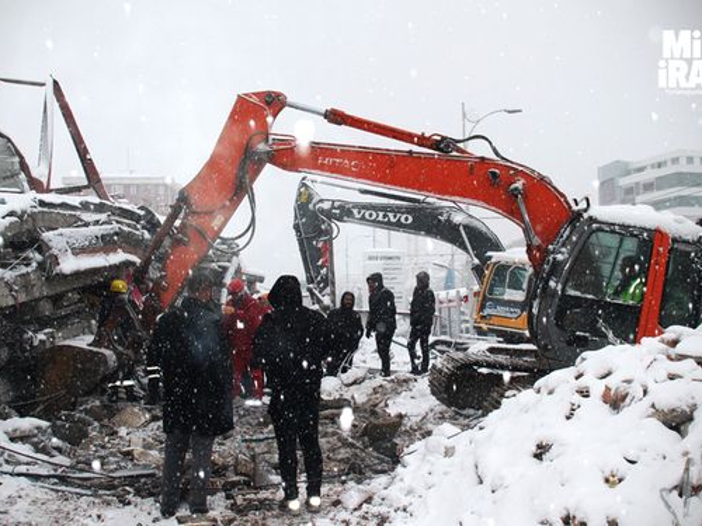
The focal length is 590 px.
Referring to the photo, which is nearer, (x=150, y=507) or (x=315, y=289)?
(x=150, y=507)

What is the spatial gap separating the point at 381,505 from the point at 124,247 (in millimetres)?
5172

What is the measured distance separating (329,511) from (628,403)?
7.60ft

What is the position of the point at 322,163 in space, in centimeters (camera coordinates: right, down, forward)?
(-33, -113, 663)

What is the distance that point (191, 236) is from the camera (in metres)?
6.53

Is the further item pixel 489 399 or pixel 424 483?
pixel 489 399

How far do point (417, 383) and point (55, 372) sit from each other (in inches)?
195

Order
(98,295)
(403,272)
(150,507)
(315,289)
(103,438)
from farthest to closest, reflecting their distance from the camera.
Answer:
(403,272)
(315,289)
(98,295)
(103,438)
(150,507)

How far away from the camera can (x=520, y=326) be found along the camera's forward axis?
41.4 feet

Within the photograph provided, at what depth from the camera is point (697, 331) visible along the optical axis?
4.36 meters

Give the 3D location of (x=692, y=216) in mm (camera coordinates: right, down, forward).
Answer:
(32917, -4470, 57705)

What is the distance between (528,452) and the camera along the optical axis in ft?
12.8

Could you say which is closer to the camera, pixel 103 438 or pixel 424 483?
pixel 424 483

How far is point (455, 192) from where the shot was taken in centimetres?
659

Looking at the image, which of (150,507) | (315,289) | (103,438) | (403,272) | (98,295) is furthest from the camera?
(403,272)

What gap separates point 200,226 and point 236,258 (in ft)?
23.7

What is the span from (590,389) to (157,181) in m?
70.6

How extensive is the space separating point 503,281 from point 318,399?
905 centimetres

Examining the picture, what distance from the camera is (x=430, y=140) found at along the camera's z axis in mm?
6725

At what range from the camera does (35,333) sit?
270 inches

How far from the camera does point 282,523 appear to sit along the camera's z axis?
428 cm

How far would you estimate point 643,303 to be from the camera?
6236 mm

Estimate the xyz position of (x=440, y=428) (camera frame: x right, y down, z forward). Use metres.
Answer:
(0.83, 1.55, 5.50)
